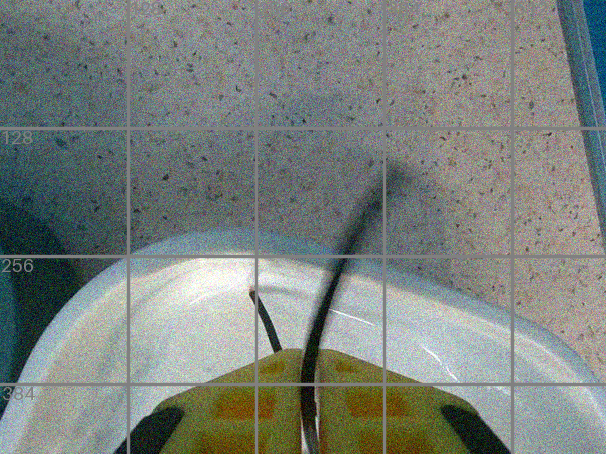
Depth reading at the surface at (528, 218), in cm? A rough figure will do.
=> 18 cm
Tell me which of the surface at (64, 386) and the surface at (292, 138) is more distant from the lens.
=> the surface at (292, 138)
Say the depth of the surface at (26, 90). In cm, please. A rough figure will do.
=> 15 cm
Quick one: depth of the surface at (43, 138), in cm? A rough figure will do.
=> 15 cm
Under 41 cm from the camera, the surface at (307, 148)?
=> yep
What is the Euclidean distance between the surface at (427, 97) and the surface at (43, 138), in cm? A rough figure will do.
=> 17 cm
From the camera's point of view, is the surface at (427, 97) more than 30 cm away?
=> nope
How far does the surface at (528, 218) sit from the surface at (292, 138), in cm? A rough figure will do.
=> 12 cm
